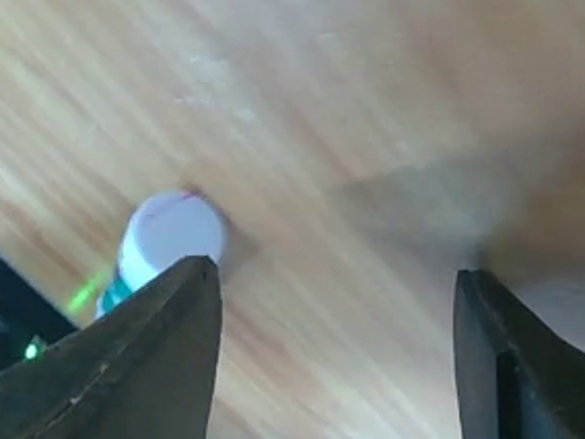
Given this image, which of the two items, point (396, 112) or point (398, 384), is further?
point (398, 384)

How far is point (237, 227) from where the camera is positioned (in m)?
0.196

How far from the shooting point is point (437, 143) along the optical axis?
0.410 ft

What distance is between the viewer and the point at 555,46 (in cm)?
9.7

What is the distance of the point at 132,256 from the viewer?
197 millimetres

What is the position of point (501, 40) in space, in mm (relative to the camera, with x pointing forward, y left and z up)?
(101, -25, 21)

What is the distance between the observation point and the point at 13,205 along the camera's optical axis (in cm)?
30.2

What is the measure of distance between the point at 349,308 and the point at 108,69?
0.070 metres

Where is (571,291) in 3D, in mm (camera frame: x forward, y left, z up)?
(133, -43, -11)

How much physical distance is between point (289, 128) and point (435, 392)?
0.080 m

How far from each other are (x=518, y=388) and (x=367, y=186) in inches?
2.41

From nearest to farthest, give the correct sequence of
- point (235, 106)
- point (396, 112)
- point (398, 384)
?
point (396, 112)
point (235, 106)
point (398, 384)

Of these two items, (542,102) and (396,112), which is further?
(396,112)

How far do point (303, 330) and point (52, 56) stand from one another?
87 mm

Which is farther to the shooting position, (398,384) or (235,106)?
(398,384)

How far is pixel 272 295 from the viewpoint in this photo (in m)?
0.214

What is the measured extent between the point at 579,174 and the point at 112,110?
0.110 metres

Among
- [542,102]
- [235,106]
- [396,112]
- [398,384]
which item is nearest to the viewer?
[542,102]

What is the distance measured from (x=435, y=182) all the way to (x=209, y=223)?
7.5cm

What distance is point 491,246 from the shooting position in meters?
0.137

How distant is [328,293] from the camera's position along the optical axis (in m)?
0.192

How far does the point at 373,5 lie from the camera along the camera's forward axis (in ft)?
0.364

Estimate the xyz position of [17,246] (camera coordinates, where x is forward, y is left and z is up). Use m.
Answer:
(0.346, 0.103, -0.010)
